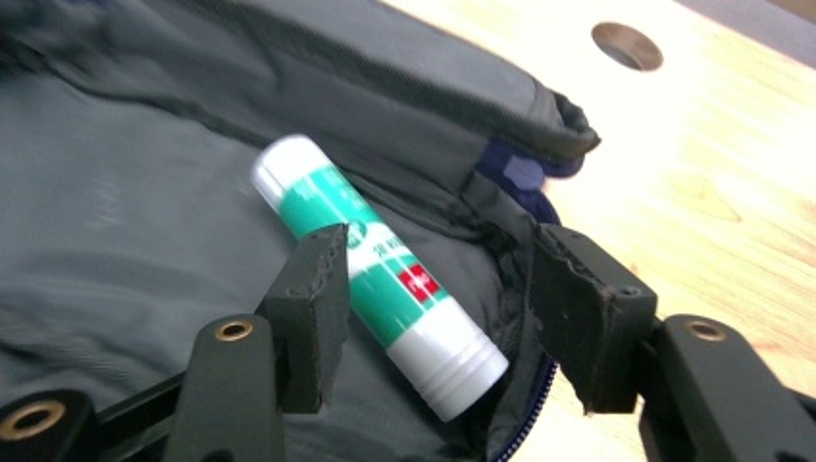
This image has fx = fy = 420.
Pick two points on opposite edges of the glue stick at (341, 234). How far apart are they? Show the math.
Real span ≈ 9.8 cm
Endpoints: (267, 148), (479, 395)
Apparent span = √((479 - 267)² + (395 - 148)²) = 326 px
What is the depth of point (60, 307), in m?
0.114
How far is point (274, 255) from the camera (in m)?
0.141
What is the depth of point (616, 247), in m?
0.182
